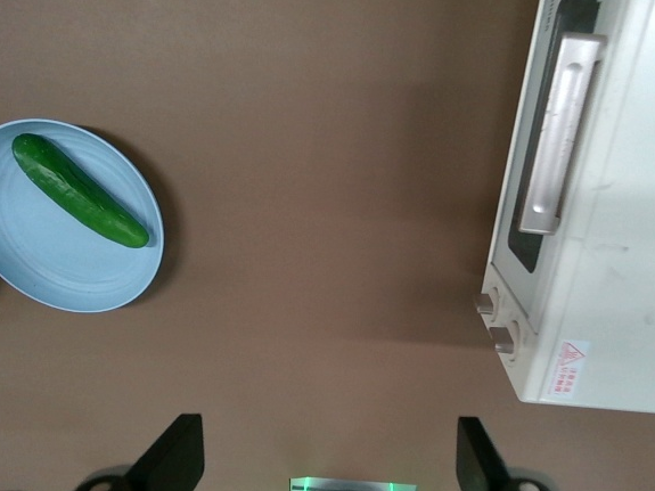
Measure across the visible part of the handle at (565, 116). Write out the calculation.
Real size ≈ 13.1 cm
Endpoints: (540, 232), (584, 34)
Apparent size = √((584 − 540)² + (232 − 34)²) = 203 px
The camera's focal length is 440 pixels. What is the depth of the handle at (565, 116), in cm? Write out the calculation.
Distance = focal length × real size ÷ apparent size = 440 × 13.1 ÷ 203 = 28.4 cm
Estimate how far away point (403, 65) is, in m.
0.453
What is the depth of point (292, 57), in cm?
45.1
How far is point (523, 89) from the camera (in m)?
0.435
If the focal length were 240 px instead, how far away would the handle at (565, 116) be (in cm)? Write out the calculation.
Distance = focal length × real size ÷ apparent size = 240 × 13.1 ÷ 203 = 15.5 cm
